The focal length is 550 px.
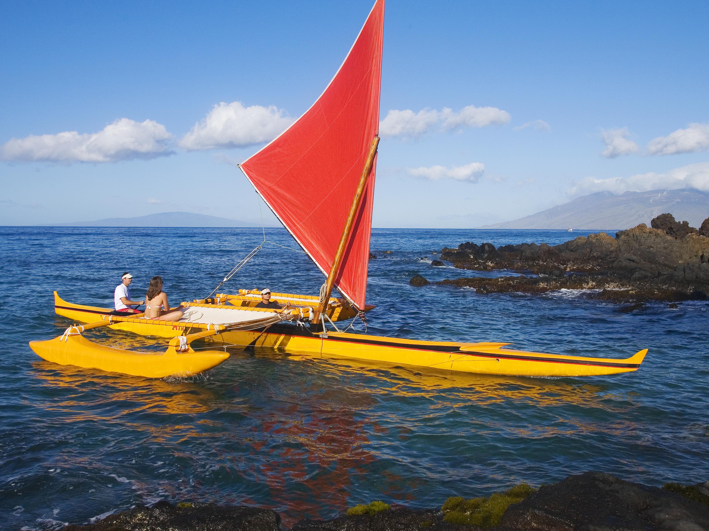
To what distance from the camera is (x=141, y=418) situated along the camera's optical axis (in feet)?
35.8

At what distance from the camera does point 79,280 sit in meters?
33.0

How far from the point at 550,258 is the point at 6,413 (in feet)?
131

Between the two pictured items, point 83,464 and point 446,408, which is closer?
point 83,464

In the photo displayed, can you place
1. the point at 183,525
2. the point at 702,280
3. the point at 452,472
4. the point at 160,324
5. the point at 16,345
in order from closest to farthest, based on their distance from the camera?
the point at 183,525, the point at 452,472, the point at 160,324, the point at 16,345, the point at 702,280

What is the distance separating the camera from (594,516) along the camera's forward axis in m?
6.39

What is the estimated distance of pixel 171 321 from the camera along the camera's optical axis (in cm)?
1413

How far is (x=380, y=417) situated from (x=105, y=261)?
43629 millimetres

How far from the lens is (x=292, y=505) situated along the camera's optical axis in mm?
7637

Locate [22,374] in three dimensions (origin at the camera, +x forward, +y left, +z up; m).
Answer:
(13.69, 8.13, -2.67)

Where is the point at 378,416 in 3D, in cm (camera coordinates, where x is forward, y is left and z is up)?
(1113, -49, -306)

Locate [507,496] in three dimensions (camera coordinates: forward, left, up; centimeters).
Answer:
(739, -206, -310)

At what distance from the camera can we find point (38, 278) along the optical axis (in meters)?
33.0

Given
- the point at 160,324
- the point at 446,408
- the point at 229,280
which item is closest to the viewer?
the point at 446,408

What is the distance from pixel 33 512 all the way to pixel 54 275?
30.9m

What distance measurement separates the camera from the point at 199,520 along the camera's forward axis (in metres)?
6.63

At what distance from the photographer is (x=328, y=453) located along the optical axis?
9.35 meters

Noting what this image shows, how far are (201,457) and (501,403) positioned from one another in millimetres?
6281

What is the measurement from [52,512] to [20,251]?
5756 centimetres

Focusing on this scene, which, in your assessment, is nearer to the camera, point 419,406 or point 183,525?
point 183,525

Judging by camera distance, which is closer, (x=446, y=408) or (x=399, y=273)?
(x=446, y=408)

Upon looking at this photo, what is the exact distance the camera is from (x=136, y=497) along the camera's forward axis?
787 centimetres

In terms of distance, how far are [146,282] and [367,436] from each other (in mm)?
26041
